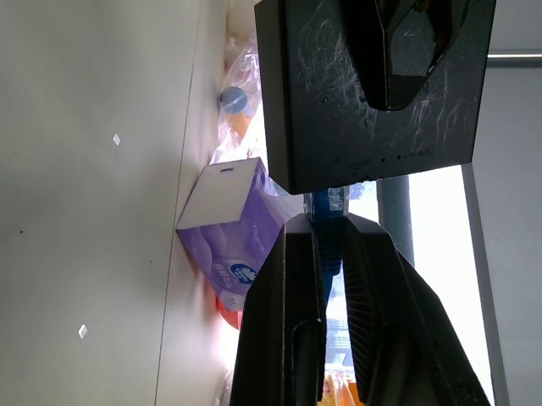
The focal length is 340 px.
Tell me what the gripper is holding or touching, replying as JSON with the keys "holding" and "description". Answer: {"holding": true, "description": "a narrow blue item with pale markings, seen between the gripper's fingers"}
Say which is more distant from the camera: the spot at pixel (19,190) or the spot at pixel (287,75). Use a full sentence. Answer: Seen from the camera, of the spot at pixel (19,190) and the spot at pixel (287,75) the further one is the spot at pixel (19,190).
Find the distance between the point at (326,200) and the camera. Use a full sentence. Answer: The camera depth at the point at (326,200) is 8.4 centimetres.
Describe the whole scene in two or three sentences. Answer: The view is turned on its side, with a plain pale surface filling the left and a black gripper with a scratched, blocky part on the right. A purple and white box sits near the edge of the surface, close to clear plastic packaging and some red and orange items. Bright light comes in through a window in the background.
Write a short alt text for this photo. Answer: A sideways view of a black robot gripper above a pale surface, with packaged items and a bright window behind it.
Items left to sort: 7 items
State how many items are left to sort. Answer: 7 items
